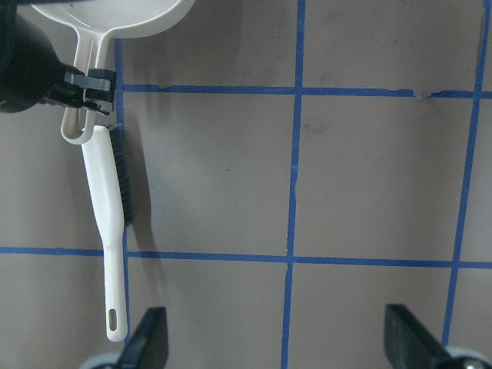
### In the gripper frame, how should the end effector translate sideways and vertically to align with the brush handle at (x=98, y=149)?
0.20 meters to the left, 0.08 meters up

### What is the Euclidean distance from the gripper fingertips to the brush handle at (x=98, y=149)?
0.37 meters

